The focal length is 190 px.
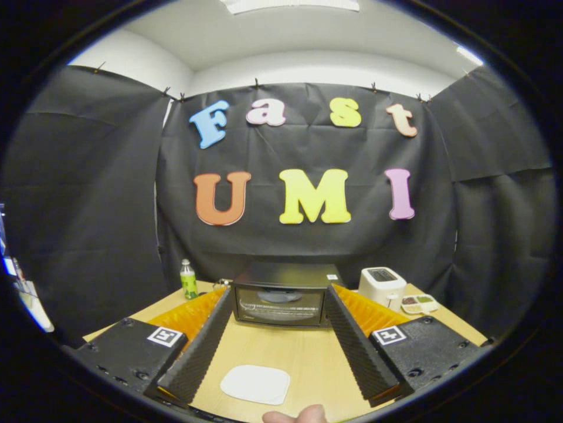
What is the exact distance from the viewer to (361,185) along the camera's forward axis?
91.1cm

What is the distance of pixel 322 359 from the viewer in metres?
0.332

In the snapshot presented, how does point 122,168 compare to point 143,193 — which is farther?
point 143,193

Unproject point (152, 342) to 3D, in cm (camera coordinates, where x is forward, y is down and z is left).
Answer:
(4.9, 6.5, 5.7)

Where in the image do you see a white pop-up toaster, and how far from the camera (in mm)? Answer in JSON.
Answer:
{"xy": [381, 285], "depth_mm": 482}

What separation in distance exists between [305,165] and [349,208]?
0.335 metres

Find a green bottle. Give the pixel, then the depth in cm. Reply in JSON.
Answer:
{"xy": [187, 280], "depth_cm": 62.6}

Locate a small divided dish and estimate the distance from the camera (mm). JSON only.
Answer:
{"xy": [419, 303], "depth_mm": 503}

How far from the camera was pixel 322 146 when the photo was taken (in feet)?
3.142

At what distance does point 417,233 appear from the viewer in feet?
2.786

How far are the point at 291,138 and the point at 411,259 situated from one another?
0.997m

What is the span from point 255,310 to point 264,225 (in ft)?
1.625

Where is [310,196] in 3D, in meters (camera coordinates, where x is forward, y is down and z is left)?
(0.925, -0.084, -0.141)

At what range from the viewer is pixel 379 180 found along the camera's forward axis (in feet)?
2.947

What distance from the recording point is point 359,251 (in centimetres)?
85.1

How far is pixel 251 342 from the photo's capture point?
0.418 m

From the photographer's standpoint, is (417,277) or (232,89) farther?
(232,89)

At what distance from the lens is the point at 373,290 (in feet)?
1.601

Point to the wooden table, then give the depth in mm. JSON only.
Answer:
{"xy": [304, 352], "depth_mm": 370}

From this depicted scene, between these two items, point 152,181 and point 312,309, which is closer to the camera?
point 312,309

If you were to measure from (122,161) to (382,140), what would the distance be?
4.672 ft

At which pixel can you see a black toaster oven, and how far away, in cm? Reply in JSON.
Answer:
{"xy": [280, 295], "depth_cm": 47.6}
